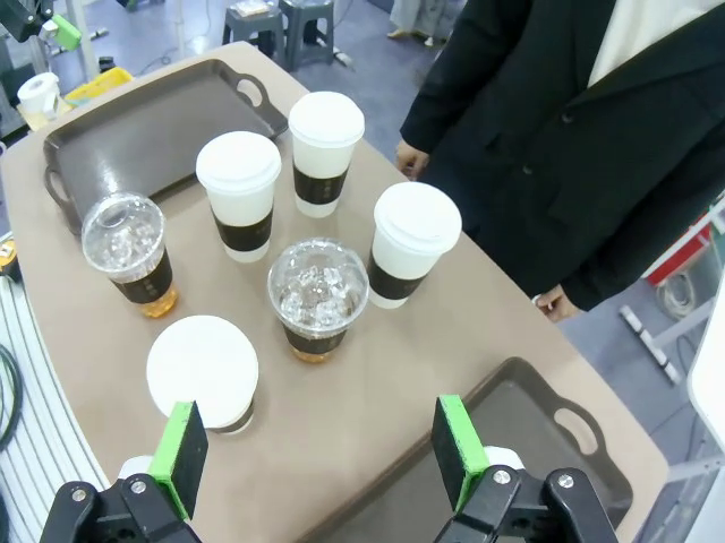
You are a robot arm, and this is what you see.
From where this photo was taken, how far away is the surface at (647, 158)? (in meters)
0.427 m
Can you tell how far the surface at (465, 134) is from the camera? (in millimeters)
624 mm
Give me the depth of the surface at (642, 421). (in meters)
1.524 m
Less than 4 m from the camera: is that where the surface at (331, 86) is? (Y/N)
Y
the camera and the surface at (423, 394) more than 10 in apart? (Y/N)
Y
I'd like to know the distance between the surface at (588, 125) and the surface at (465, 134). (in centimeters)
21.7 cm
